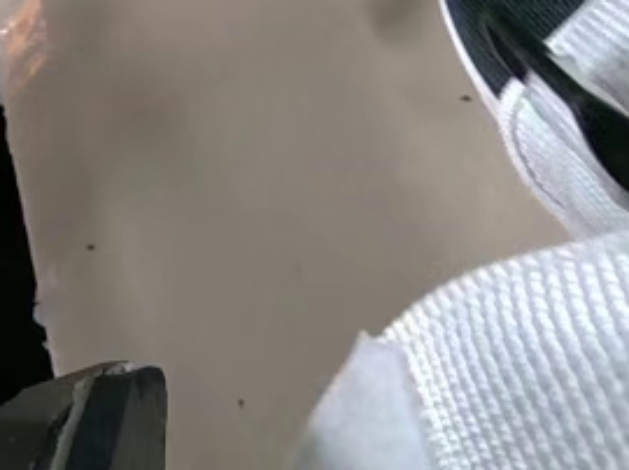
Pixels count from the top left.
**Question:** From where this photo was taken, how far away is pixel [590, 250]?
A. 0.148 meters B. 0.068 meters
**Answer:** B

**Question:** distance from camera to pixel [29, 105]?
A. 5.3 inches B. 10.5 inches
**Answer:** B

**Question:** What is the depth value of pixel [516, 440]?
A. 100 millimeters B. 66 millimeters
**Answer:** B

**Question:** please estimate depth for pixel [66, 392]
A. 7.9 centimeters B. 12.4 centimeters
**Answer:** A

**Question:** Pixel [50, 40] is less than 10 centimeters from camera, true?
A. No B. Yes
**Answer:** A

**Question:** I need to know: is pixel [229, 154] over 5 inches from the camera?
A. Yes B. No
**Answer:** A

